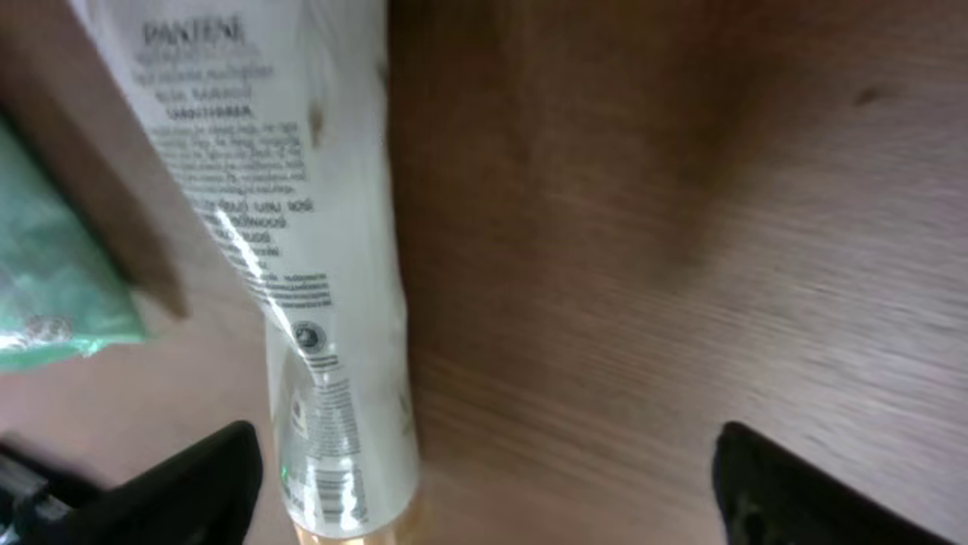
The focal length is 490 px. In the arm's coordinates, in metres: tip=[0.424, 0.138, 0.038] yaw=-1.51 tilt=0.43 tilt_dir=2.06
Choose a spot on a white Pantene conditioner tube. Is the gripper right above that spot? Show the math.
White Pantene conditioner tube: pixel (250, 76)
Where the gripper would land: (548, 309)
Gap right in the image ≈ -0.043 m
Gap up in the image ≈ 0.064 m
Image right, in the arm's axes = (cos(yaw), sin(yaw)) = (cos(-1.51), sin(-1.51)) = (0.061, -0.998)
Image up, in the arm's axes = (-sin(yaw), cos(yaw)) = (0.998, 0.061)
Move = gap right × image right + gap up × image up = -0.043 × (0.061, -0.998) + 0.064 × (0.998, 0.061) = (0.061, 0.047) m
Goal = tip + move = (0.424, 0.138) + (0.061, 0.047) = (0.485, 0.185) m
Length of the move = √(0.061² + 0.047²) = 0.077 m
Lined up (within 0.02 m)? 0.077 ≥ 0.02, so no
